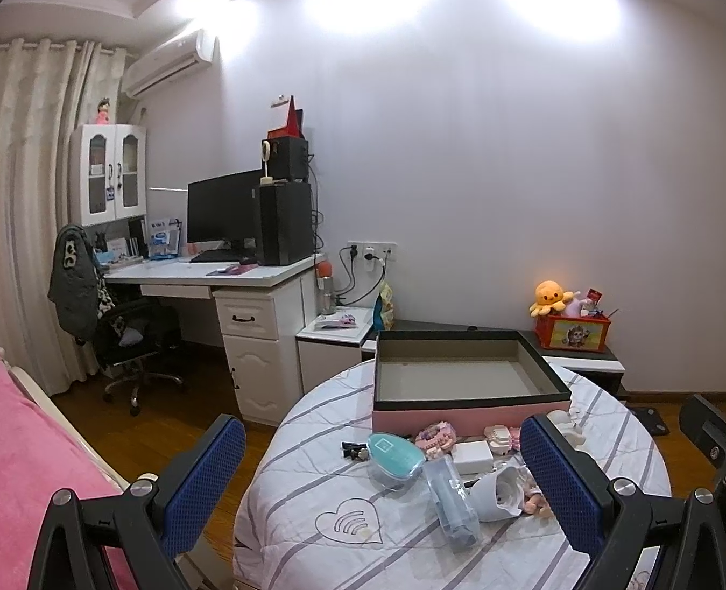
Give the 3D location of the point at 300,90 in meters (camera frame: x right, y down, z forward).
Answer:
(-0.348, -1.105, 1.523)

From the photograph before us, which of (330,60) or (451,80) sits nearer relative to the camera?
(451,80)

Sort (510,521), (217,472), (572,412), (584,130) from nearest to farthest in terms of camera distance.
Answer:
(217,472), (510,521), (572,412), (584,130)

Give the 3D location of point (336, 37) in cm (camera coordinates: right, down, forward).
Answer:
(-16.3, -139.0, 138.7)

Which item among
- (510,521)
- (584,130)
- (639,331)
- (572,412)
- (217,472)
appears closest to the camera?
(217,472)

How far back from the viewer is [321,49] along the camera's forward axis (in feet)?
4.680

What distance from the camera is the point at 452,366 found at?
589 mm

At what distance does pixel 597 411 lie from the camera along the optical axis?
1.343 feet

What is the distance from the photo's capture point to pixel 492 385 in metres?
0.514

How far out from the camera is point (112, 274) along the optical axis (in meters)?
1.600

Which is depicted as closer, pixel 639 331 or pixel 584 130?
pixel 584 130

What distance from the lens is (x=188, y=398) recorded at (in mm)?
1646

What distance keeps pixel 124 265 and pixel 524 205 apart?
2.390 meters

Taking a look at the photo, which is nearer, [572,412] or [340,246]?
[572,412]

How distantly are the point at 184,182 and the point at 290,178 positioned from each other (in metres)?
1.014

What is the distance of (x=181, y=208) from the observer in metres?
1.951

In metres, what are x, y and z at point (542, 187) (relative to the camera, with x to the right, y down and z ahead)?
(0.828, -0.519, 1.331)

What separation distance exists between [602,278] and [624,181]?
1.697 feet

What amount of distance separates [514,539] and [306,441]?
0.281 metres

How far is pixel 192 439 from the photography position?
4.331ft

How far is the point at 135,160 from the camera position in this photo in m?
1.859

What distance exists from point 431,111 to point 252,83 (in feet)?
3.457

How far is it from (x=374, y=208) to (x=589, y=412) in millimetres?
1365
